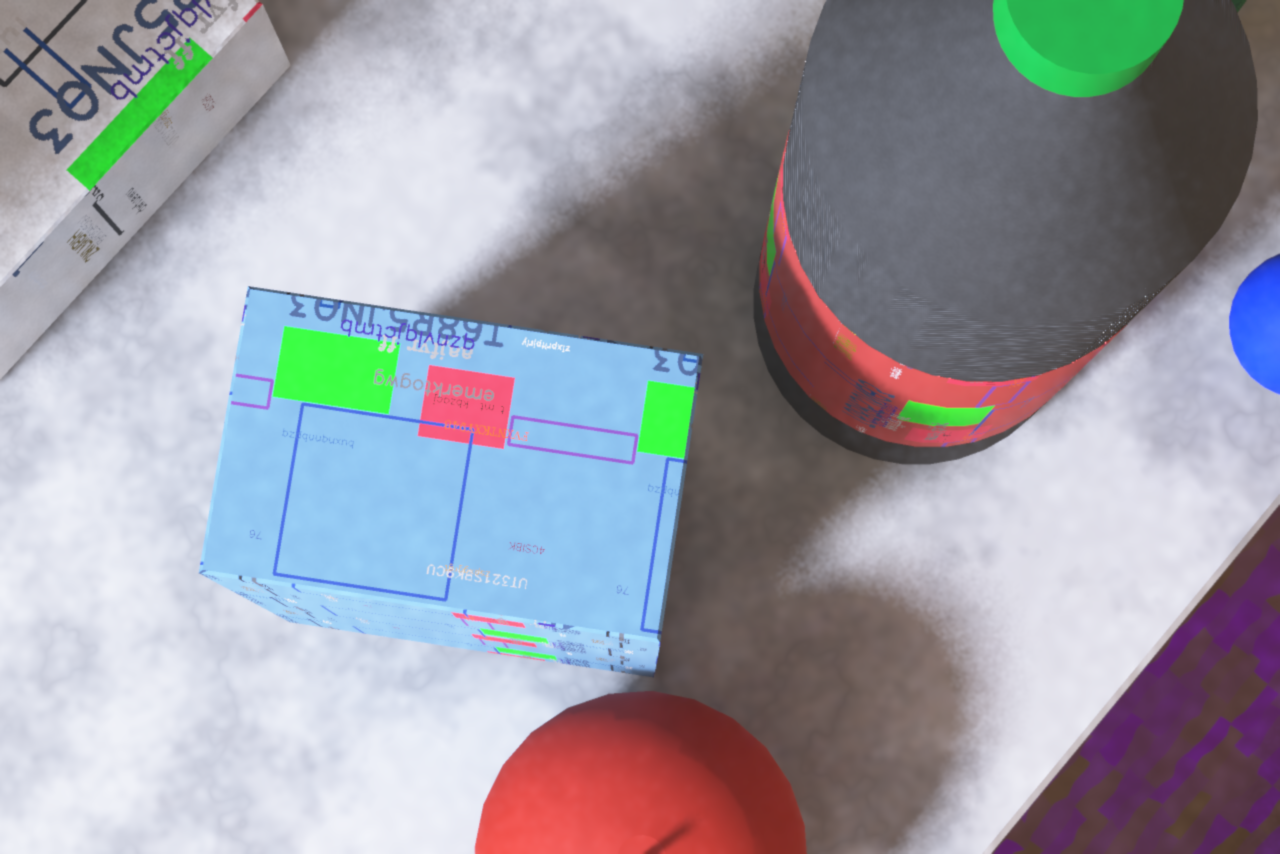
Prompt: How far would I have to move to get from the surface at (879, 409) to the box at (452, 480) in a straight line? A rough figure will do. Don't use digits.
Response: five inches

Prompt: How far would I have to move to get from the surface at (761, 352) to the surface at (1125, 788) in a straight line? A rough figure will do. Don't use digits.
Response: thirty-five inches

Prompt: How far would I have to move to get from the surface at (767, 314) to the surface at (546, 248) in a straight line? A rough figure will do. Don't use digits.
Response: three inches

